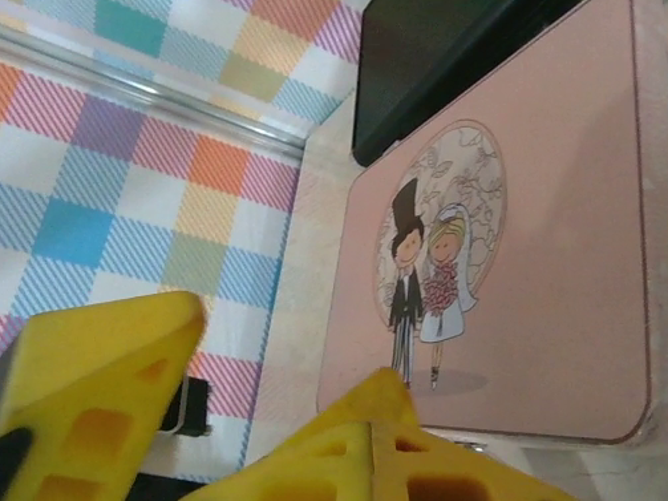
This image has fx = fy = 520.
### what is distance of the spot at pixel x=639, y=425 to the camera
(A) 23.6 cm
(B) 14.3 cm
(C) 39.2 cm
B

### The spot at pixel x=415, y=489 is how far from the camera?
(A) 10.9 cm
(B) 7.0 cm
B

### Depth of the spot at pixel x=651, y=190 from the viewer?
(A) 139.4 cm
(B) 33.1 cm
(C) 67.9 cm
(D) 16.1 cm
D

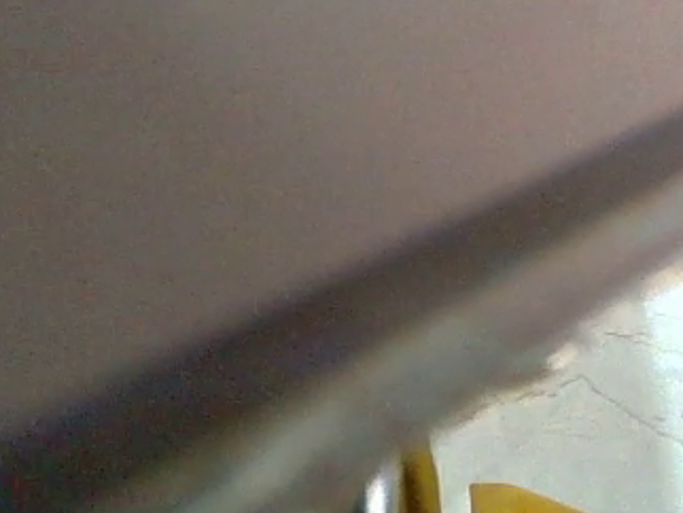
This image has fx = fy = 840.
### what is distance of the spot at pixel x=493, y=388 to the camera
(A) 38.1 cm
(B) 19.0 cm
B

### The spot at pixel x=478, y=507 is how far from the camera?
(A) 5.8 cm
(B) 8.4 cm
B

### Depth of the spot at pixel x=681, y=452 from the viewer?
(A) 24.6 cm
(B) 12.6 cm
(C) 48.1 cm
A

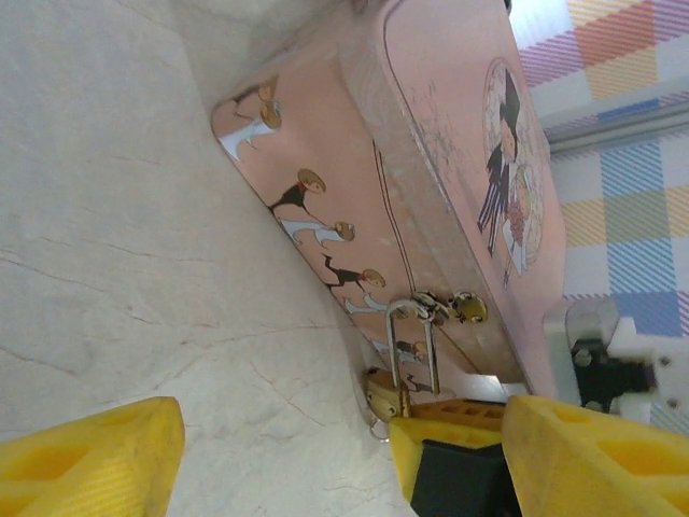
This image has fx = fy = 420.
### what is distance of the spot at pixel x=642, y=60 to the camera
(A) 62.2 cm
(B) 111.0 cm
A

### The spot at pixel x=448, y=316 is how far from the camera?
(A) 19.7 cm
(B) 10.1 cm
A

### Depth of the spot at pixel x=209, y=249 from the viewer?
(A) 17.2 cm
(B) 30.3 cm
A

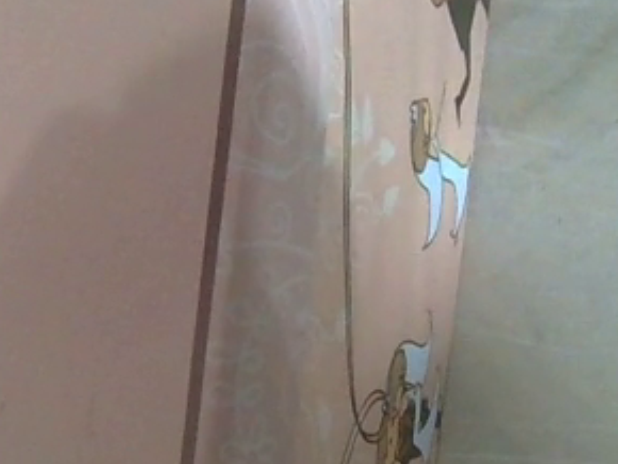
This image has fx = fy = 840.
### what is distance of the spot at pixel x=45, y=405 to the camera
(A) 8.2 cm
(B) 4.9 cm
A

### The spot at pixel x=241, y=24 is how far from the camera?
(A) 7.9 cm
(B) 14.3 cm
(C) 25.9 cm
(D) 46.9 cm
A

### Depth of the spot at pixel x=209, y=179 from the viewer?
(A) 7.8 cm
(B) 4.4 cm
A

